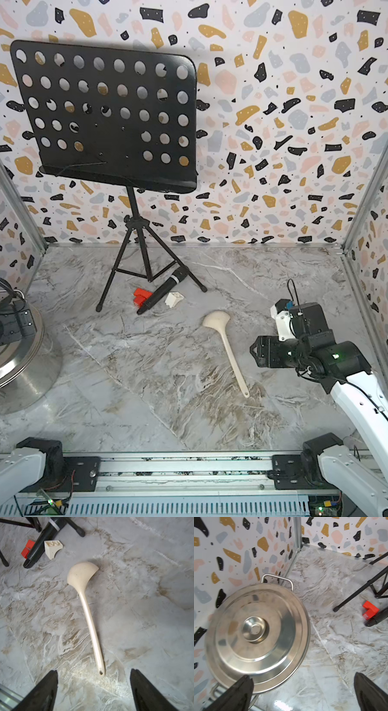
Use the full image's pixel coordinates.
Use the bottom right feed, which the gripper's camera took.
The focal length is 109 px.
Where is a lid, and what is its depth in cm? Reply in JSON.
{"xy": [277, 638], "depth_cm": 25.8}
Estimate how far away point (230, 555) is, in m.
0.295
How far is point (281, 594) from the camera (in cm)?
30.2
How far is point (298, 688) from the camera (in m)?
0.377
